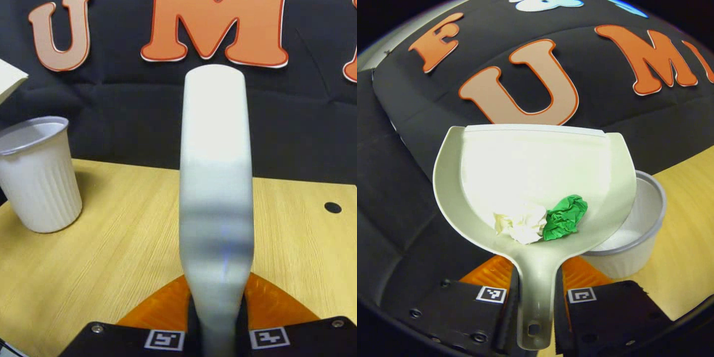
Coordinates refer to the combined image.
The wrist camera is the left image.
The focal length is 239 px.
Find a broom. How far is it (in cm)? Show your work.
Pixel: (215, 176)
Edge pixels: (179, 243), (254, 243)
Apparent size = 254 - 179 = 75 px
Physical size: about 3.4 cm
Depth = focal length * physical size / apparent size = 239 * 3.4 / 75 = 10.8 cm
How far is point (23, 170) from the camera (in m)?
0.29
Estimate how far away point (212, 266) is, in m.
0.10
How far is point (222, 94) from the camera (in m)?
0.11
